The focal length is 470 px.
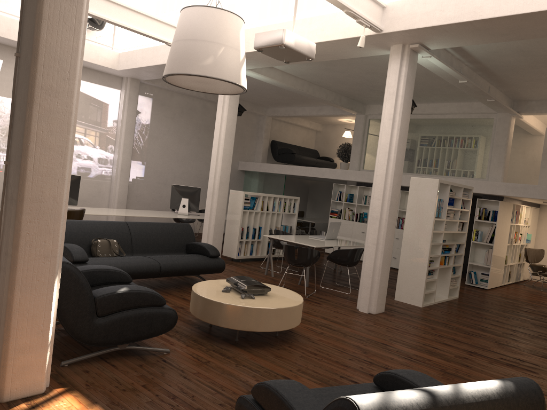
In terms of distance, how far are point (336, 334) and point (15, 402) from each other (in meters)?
4.50

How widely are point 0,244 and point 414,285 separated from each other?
8074mm

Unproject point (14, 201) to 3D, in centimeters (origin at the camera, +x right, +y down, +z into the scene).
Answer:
(-222, -3, 406)

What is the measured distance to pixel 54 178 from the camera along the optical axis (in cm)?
419

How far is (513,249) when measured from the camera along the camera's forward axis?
1456 cm

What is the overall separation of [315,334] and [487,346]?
286 centimetres

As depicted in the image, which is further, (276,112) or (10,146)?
(276,112)

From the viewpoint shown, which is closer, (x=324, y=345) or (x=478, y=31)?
(x=324, y=345)

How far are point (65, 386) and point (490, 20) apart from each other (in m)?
7.36

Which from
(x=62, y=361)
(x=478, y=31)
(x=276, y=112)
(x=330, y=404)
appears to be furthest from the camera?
(x=276, y=112)

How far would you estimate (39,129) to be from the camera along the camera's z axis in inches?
159

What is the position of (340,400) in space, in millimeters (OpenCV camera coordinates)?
(346, 1008, 2446)

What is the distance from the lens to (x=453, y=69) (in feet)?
31.6

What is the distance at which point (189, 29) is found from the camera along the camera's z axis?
721 cm

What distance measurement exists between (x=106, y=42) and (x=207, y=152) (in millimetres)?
5301

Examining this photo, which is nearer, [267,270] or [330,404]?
[330,404]

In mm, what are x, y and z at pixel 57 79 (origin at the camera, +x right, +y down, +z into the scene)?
(-1874, -1091, 4108)

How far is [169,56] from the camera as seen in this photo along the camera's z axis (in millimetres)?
7416

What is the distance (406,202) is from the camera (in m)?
15.2

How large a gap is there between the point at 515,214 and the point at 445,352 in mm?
8773

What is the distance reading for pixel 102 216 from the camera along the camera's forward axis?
49.9 ft

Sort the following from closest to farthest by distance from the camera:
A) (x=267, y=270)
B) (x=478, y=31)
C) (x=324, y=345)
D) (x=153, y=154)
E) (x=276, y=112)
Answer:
1. (x=324, y=345)
2. (x=478, y=31)
3. (x=267, y=270)
4. (x=153, y=154)
5. (x=276, y=112)

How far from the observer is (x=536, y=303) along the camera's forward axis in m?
12.0
